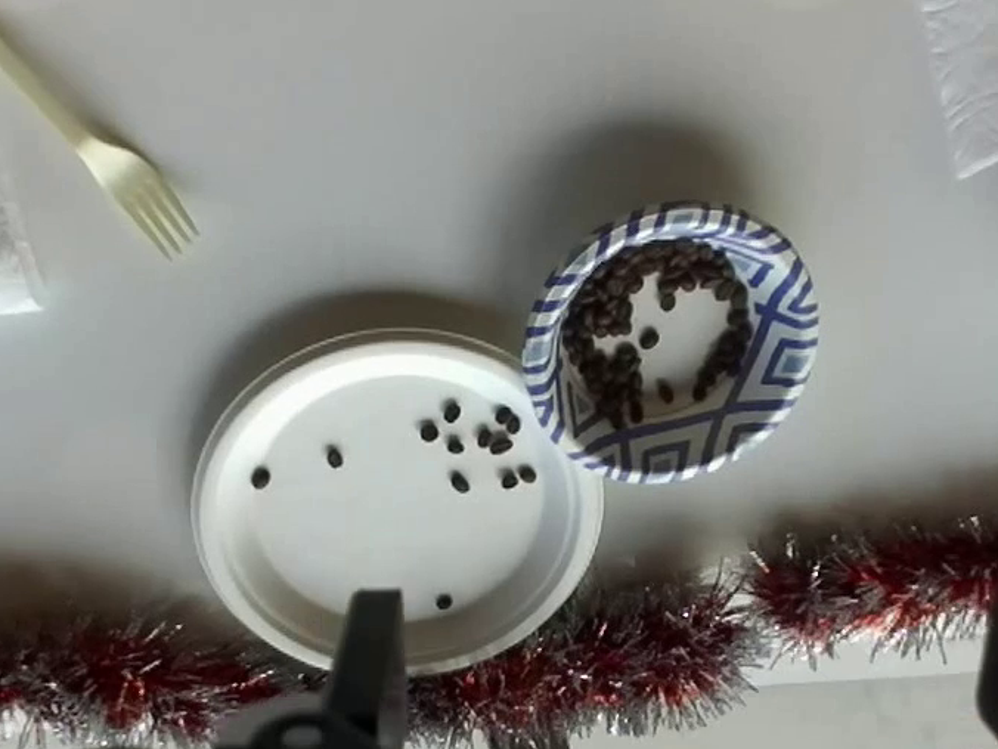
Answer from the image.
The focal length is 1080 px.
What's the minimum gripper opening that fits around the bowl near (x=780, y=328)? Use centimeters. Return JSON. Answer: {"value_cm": 15}
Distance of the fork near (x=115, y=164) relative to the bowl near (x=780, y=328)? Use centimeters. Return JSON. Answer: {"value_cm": 33}
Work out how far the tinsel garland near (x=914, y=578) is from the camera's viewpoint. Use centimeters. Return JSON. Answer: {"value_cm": 65}
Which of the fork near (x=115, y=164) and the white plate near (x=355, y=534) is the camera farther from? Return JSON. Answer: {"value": "white plate"}
